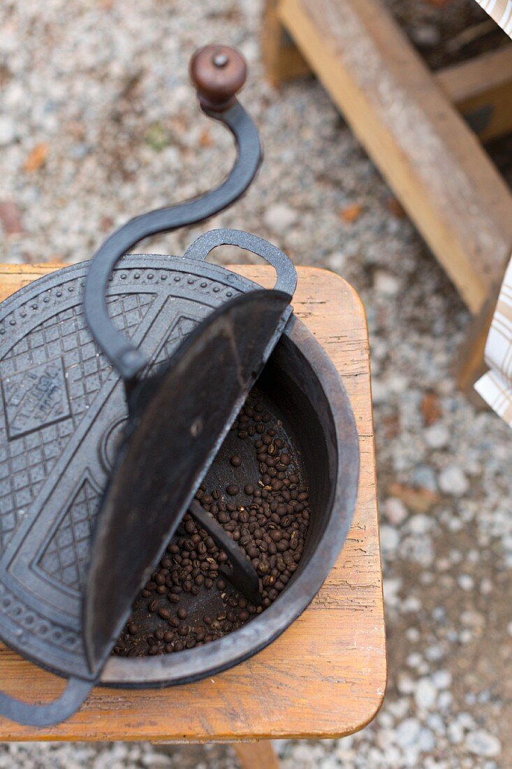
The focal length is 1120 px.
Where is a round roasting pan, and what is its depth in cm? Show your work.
Position in the image: (331, 507)
Edge pixels: (205, 677), (334, 369)
Size in pixels = √((334 - 205)² + (677 - 369)²) = 334 px
Actual size ≈ 26.0 cm
Distance from the camera = focal length · actual size / size in pixels = 1120 · 26.0 / 334 = 87.2 cm
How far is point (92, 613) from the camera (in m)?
0.758
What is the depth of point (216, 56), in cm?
75.7
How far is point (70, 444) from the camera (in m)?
0.885
